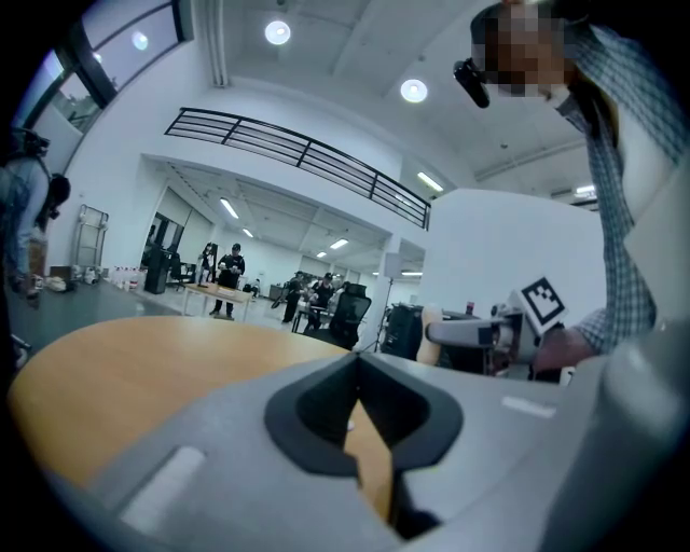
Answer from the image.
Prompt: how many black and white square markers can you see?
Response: Just one

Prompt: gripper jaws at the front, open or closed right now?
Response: The jaws look closed, with their tips touching.

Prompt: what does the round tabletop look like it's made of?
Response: Wood or wood laminate

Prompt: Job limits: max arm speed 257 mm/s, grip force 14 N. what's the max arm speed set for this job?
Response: The max arm speed is set to 257 mm/s.

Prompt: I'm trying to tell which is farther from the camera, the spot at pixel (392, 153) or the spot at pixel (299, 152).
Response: spot at pixel (392, 153)

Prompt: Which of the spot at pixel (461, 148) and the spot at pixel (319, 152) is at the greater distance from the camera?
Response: spot at pixel (461, 148)

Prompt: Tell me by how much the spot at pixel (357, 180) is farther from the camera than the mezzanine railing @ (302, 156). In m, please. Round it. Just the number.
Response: 0.4

